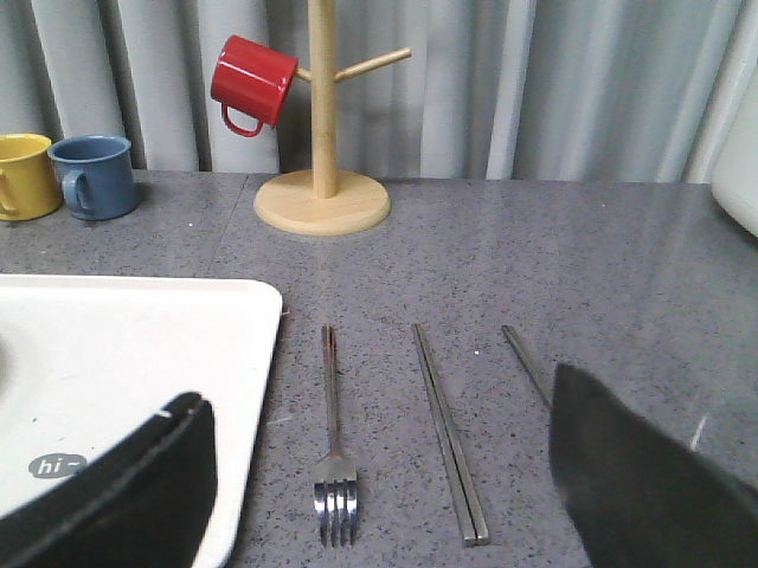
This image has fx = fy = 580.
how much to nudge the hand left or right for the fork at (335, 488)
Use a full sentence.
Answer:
The arm's lateral step to align the jaws with the fork at (335, 488) is 27 mm left.
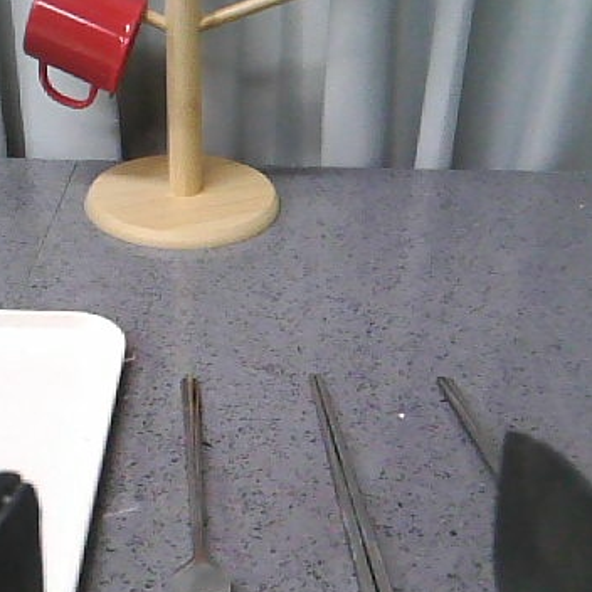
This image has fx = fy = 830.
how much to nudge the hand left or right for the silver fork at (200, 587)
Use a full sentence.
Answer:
The arm's lateral step to align the jaws with the silver fork at (200, 587) is 28 mm left.
